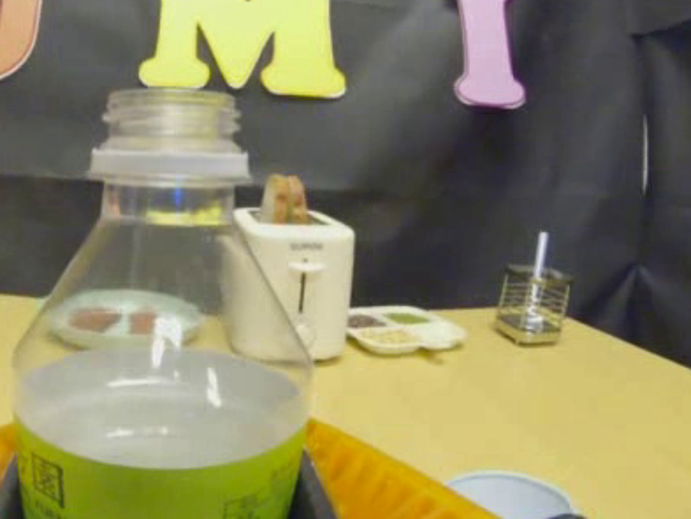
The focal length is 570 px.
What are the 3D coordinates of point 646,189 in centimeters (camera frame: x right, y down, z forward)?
(73.1, -15.3, 119.1)

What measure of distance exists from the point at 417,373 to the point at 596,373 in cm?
23.9

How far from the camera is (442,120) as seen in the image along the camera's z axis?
1.009m

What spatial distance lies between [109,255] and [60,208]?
0.826m

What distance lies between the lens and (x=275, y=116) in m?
0.913

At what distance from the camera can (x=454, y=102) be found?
1012 mm

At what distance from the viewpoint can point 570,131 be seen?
43.74 inches

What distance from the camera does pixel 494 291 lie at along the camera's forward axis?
111.4 centimetres

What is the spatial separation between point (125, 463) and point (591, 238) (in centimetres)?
123.1

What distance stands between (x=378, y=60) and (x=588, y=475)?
82.8cm

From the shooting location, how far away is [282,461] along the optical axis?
0.108 m

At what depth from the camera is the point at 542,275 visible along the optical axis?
2.602ft

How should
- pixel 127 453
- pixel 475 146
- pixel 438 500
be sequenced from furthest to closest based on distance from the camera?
1. pixel 475 146
2. pixel 438 500
3. pixel 127 453

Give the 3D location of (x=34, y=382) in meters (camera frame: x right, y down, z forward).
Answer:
(-0.057, 0.029, 0.094)

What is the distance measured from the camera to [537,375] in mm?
657

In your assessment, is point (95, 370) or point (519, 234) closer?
point (95, 370)

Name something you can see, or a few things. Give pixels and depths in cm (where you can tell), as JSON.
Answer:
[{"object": "white toaster", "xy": [292, 277], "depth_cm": 62.1}, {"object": "wire holder", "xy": [531, 303]}, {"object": "shallow dish", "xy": [407, 329], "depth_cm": 78.4}]

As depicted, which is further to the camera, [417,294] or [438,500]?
[417,294]
